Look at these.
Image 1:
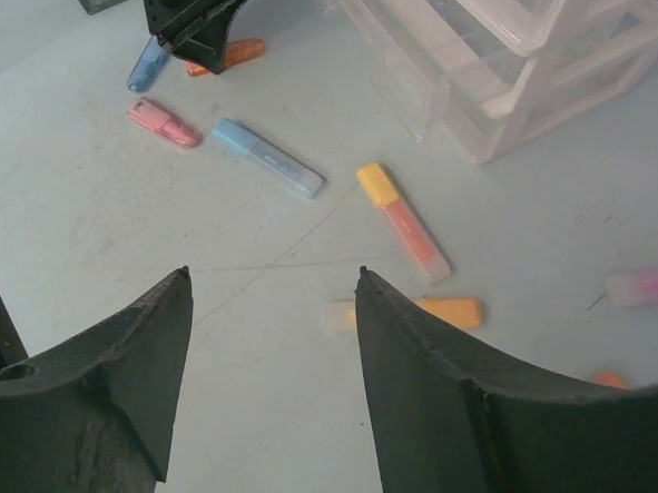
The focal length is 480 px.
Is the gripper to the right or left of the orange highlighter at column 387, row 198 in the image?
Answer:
left
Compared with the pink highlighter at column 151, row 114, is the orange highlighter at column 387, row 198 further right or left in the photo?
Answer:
right
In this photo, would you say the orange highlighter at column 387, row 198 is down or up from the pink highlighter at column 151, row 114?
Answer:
down
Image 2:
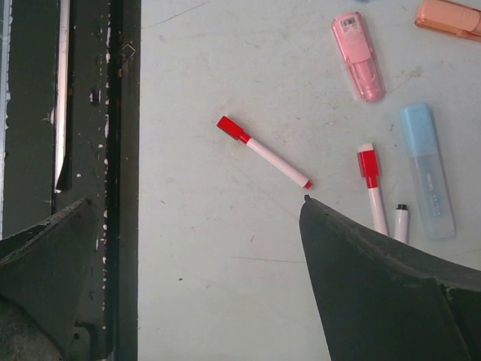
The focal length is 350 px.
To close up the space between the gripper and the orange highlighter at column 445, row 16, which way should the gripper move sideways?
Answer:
right
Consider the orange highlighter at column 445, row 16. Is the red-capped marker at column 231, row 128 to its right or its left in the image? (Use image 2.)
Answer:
left
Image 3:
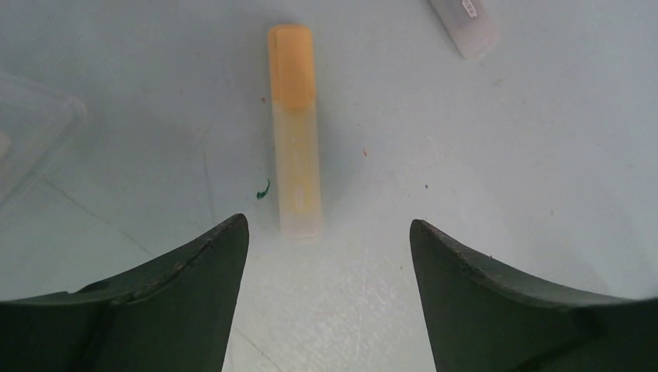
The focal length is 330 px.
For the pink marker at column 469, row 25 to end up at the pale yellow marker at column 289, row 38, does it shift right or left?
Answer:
left
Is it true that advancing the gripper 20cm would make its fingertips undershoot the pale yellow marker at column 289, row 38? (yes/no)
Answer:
no
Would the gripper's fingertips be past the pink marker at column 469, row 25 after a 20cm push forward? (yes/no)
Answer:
yes
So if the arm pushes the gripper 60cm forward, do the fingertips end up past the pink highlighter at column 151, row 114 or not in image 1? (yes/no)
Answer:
yes
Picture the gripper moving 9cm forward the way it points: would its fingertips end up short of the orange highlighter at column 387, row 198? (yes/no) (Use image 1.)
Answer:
yes
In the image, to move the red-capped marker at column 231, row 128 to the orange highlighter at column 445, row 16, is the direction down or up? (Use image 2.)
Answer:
up
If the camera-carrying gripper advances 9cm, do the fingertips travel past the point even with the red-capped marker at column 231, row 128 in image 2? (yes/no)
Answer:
no
